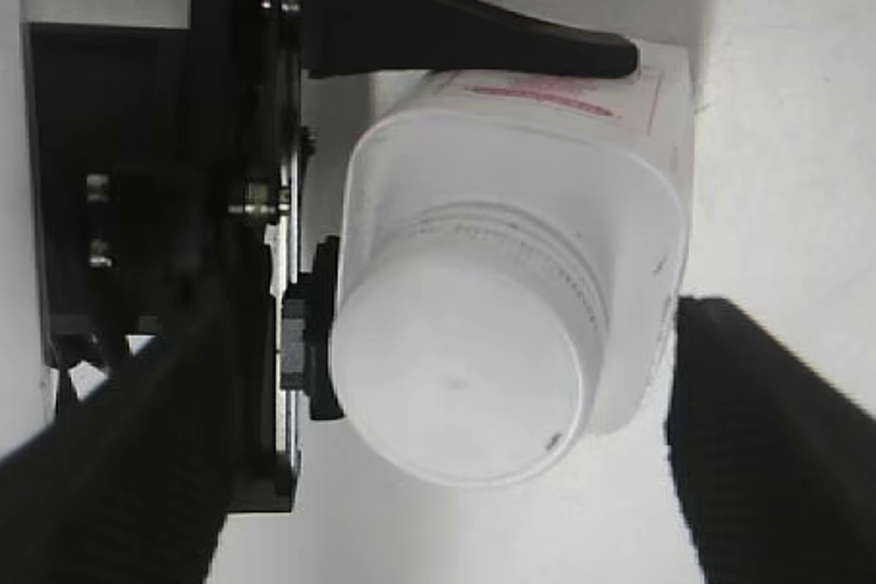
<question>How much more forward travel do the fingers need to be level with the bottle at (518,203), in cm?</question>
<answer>2.8 cm</answer>
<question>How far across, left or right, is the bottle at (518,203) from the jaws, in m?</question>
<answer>0.010 m right</answer>
